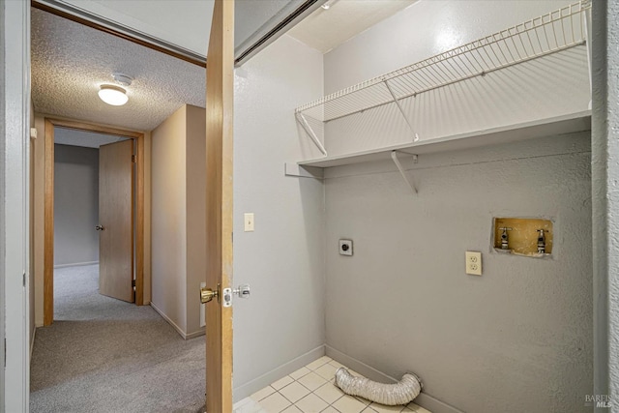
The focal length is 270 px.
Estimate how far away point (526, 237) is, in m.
1.275
